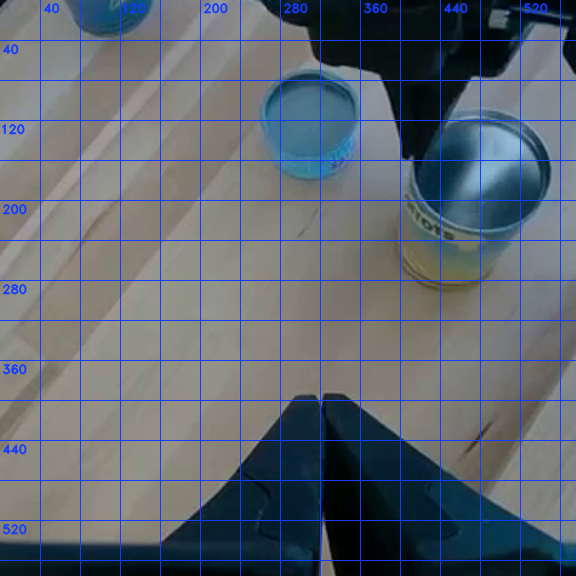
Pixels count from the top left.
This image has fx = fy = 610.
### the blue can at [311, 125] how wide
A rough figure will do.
6 cm or so.

